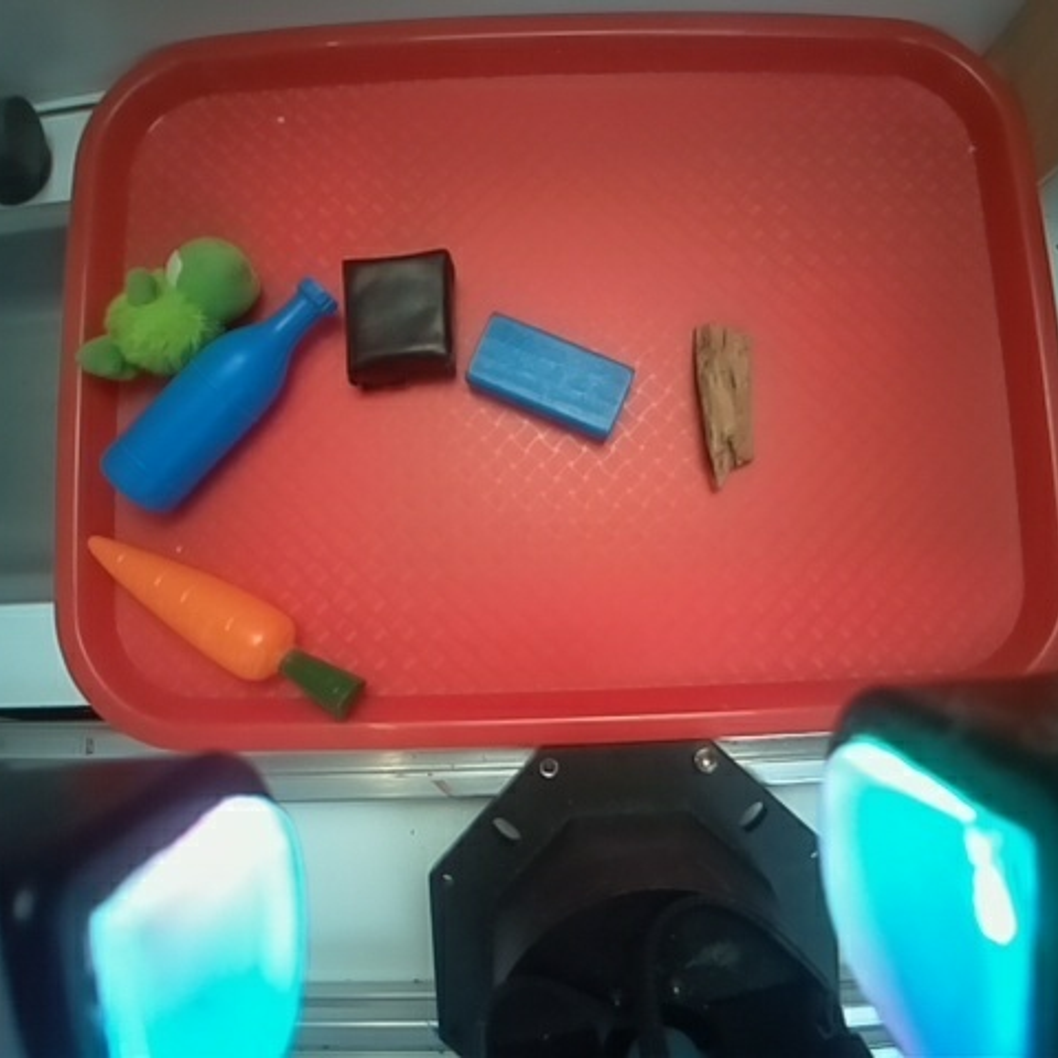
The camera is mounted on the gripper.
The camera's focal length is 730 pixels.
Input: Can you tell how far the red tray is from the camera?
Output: 28.8 cm.
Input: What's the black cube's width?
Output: 4.1 cm.
